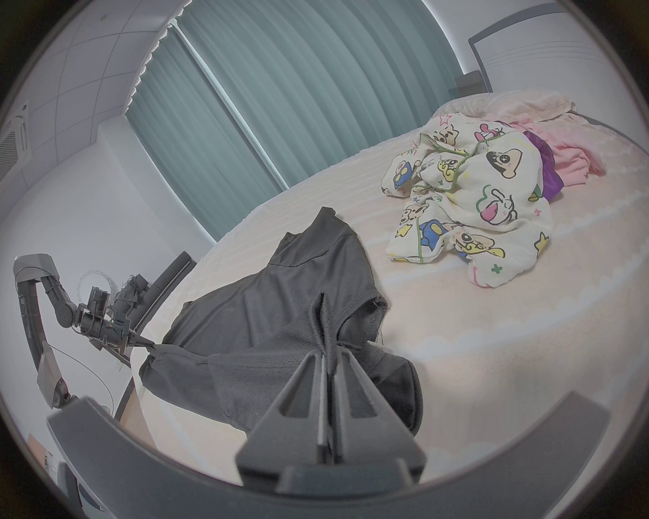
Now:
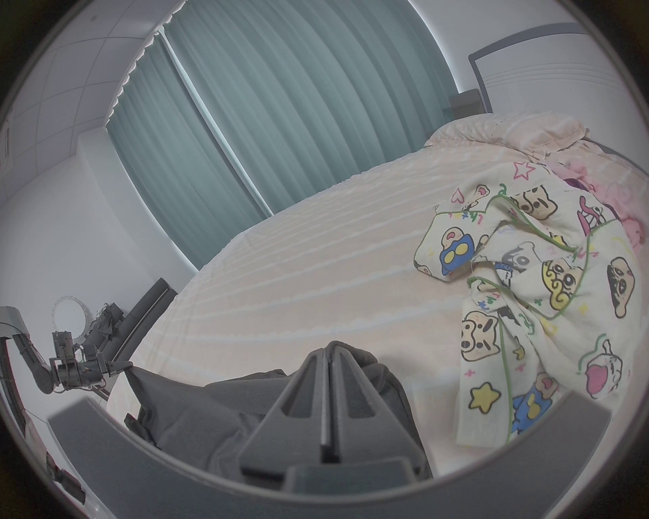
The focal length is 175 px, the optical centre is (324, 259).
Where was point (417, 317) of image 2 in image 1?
[378, 215]
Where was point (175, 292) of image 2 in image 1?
[197, 264]
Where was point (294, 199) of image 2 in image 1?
[308, 174]
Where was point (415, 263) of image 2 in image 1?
[382, 189]
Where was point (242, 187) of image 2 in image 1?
[261, 164]
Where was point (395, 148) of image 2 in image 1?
[403, 127]
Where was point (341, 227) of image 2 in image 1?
[343, 184]
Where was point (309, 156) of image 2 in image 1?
[323, 134]
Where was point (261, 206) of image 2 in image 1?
[278, 181]
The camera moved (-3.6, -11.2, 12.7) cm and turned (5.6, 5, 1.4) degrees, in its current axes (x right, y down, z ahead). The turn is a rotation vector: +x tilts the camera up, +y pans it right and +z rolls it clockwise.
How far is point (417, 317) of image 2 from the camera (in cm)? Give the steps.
Match in image 1: (378, 215)
Lens distortion: too large to triangulate
Estimated depth ~ 17.4 cm
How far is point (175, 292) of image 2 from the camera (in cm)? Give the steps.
Match in image 1: (197, 264)
Lens distortion: too large to triangulate
Estimated depth ~ 179.5 cm
